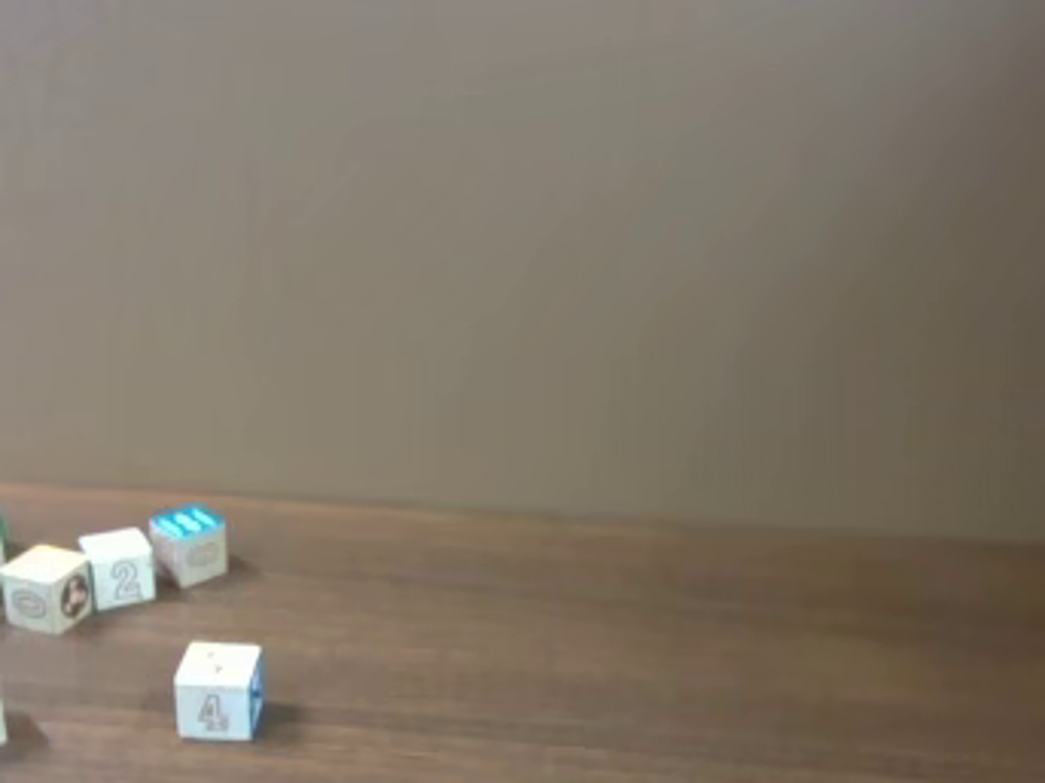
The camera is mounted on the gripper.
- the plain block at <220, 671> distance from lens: 16in
